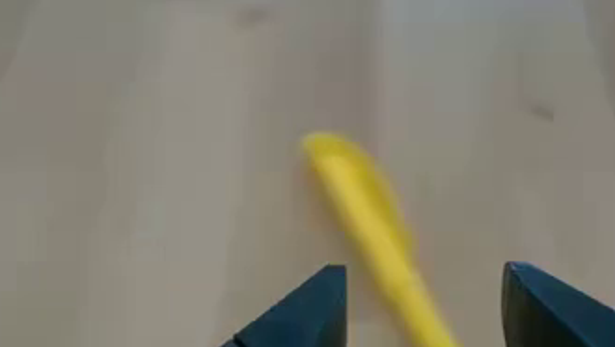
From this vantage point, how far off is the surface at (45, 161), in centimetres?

21.7 cm

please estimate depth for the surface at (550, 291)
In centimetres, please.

8.7 cm

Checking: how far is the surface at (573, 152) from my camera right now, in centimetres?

22.3 cm

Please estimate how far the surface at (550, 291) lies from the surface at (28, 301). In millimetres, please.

162 mm

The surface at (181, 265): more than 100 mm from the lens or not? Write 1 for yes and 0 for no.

1

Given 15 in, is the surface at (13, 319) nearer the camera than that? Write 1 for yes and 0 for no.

1

